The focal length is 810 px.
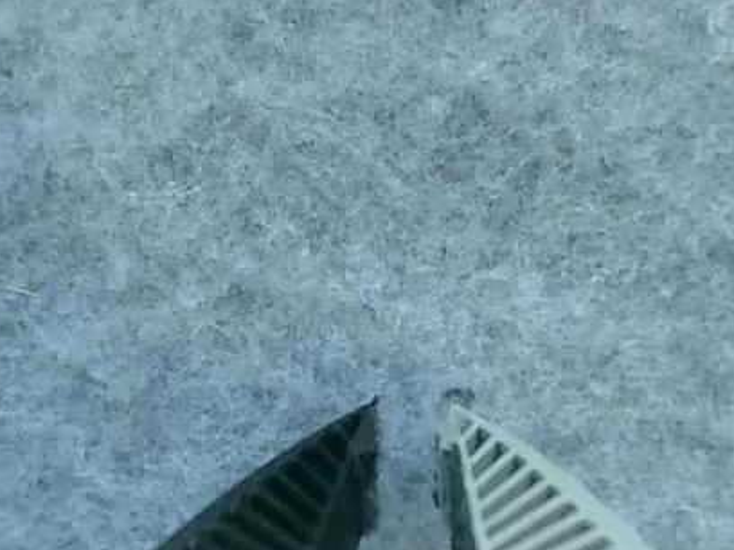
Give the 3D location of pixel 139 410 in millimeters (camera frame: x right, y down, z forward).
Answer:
(-39, 23, 140)

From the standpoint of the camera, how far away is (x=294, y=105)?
0.141 metres

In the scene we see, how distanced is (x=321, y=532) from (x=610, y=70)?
0.086 metres

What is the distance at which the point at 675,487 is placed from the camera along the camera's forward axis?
0.412 feet

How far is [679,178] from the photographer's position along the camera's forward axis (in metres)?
0.130

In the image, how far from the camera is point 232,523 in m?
0.101

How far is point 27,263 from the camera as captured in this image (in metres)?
0.146

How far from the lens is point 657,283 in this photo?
0.422ft

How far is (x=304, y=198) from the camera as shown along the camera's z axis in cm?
13.9

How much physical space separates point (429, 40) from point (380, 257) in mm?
38

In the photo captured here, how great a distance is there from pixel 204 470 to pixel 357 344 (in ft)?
0.111

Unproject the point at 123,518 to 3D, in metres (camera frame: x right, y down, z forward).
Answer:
(-0.042, 0.042, 0.139)

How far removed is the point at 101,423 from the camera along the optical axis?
14.1 centimetres

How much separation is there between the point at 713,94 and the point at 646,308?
0.036m

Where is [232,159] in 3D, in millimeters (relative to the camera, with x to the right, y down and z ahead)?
(-23, -20, 142)

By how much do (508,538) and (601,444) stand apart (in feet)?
0.120

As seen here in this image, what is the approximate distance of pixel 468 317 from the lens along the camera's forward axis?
133mm

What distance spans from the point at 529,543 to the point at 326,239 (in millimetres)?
62
